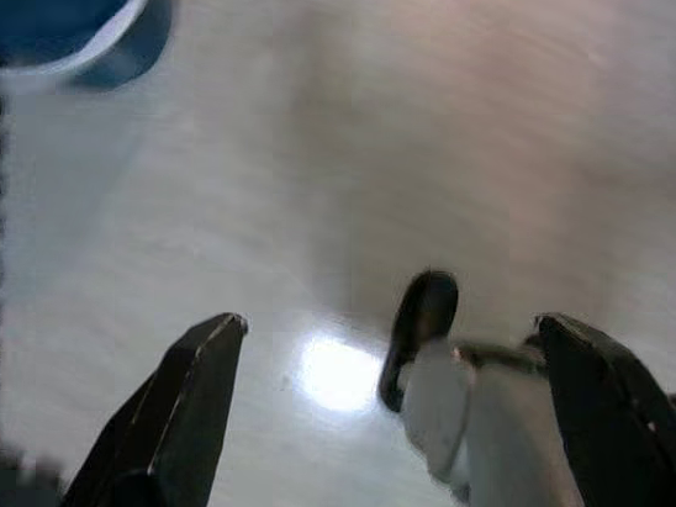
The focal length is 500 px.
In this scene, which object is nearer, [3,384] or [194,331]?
[194,331]

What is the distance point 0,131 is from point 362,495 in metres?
0.632

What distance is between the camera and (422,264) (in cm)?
62.6

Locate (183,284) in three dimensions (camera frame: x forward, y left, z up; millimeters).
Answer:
(632, 192, -38)

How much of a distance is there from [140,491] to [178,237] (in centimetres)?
59.2

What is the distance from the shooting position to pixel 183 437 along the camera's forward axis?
7.8 centimetres

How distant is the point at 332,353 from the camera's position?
2.062 ft

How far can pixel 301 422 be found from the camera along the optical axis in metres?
0.630

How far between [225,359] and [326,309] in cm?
52.7

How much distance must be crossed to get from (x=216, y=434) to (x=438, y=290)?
522mm

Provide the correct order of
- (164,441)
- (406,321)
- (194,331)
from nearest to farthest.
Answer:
1. (164,441)
2. (194,331)
3. (406,321)

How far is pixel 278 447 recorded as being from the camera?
0.631 m

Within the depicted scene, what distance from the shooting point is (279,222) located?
62.7 centimetres

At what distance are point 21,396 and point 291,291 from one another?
0.362 m

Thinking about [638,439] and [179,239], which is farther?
[179,239]

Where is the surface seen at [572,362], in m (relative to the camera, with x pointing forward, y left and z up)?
(0.097, -0.046, -0.021)

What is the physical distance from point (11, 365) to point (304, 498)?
1.316 feet

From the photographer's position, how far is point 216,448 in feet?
0.311

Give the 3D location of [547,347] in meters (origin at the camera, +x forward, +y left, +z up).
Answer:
(0.111, -0.047, -0.021)

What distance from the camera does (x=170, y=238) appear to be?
2.080ft

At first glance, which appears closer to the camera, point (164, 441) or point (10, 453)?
point (164, 441)

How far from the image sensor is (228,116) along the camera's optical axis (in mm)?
629

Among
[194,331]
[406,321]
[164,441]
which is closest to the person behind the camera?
[164,441]
